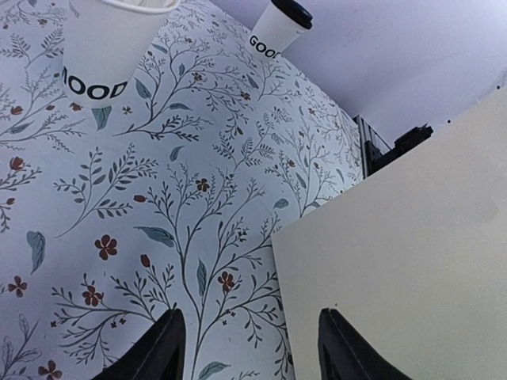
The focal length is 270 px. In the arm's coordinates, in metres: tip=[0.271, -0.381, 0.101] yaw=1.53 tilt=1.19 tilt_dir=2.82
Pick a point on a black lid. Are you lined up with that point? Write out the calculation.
Black lid: at (296, 16)
Going straight down, the gripper lands at: (169, 336)
Offset right in the picture ≈ 0.072 m
Offset up in the picture ≈ 0.439 m
Picture right, in the arm's axes = (cos(yaw), sin(yaw)) = (cos(1.53), sin(1.53)) = (0.041, 0.999)
Picture up, in the arm's axes = (-sin(yaw), cos(yaw)) = (-0.999, 0.041)
Move = offset right × picture right + offset up × picture up = 0.072 × (0.041, 0.999) + 0.439 × (-0.999, 0.041) = (-0.436, 0.090) m
New position = tip + move = (0.271, -0.381) + (-0.436, 0.090) = (-0.165, -0.291) m
Length of the move = √((-0.436)² + 0.090²) = 0.445 m
Lined up (within 0.02 m)? 0.445 ≥ 0.02, so no
